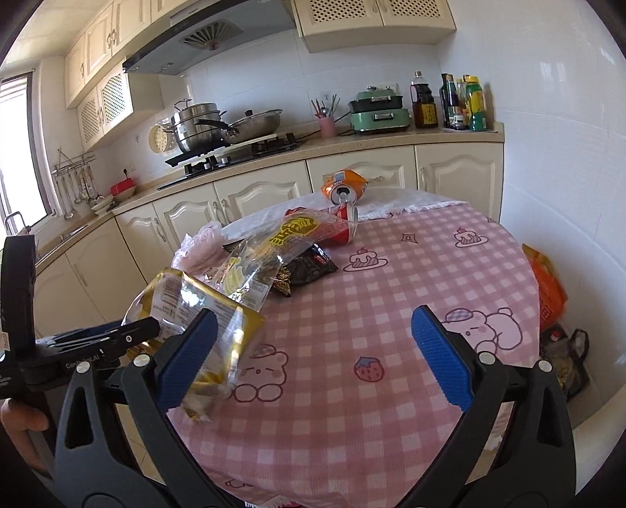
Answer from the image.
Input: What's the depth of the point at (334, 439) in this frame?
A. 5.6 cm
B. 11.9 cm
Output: B
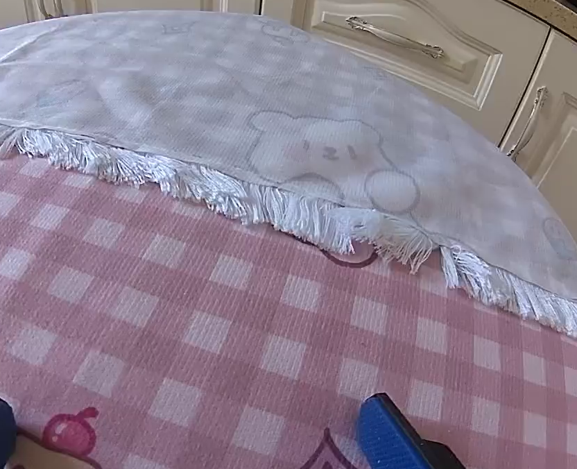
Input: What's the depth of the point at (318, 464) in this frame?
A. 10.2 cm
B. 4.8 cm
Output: A
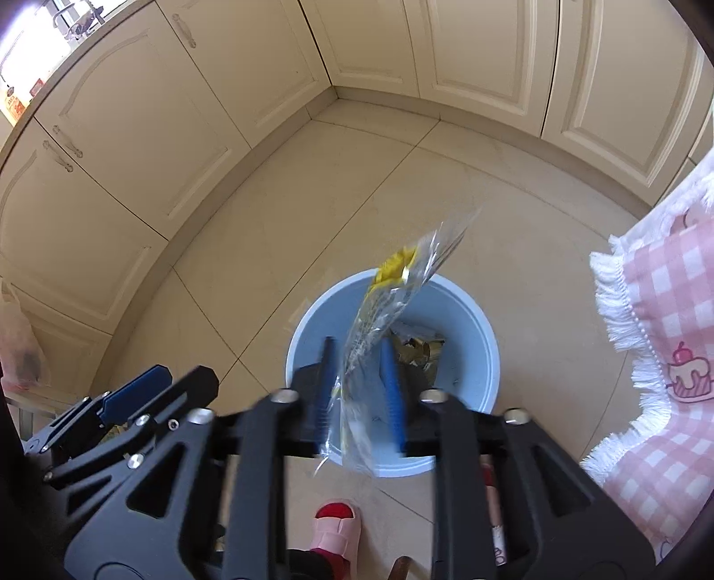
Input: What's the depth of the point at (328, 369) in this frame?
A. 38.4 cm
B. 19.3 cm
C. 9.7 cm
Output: C
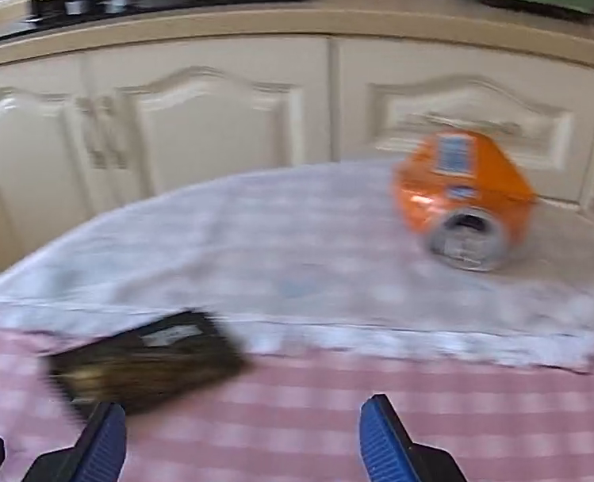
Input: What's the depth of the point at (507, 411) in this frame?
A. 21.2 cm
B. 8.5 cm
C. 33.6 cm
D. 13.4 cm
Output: A
